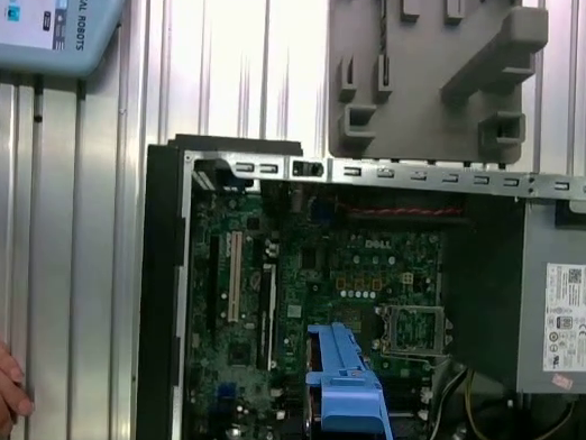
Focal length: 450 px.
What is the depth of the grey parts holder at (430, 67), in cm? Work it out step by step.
Physical span ≈ 20.0 cm
Edges: (329, 73), (527, 78)
Apparent span = √((527 − 329)² + (78 − 73)²) = 198 px
Depth = focal length × physical span / apparent span = 450 × 20.0 / 198 = 45.5 cm
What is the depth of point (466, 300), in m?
0.404
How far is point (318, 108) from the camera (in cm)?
46.2
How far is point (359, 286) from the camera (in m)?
0.442
